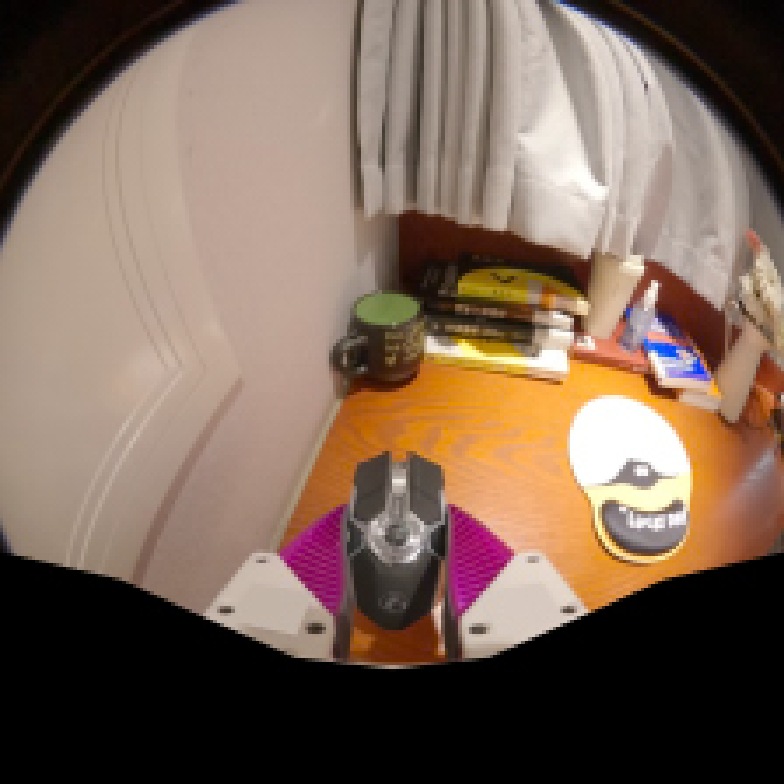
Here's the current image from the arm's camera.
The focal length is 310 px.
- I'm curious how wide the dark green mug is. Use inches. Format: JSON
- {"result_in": 3.5}
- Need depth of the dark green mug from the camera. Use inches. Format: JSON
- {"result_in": 13.4}
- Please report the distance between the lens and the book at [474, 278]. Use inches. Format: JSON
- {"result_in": 17.1}
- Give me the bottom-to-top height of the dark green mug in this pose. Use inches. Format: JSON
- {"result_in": 3.9}
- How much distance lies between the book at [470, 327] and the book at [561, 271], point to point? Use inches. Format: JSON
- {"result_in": 9.2}
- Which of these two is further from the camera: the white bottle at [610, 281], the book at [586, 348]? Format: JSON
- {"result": "book"}
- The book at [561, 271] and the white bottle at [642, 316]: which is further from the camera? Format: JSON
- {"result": "book"}
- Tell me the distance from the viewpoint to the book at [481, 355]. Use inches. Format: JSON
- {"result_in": 16.1}
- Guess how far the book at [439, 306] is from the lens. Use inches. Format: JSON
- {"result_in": 16.8}
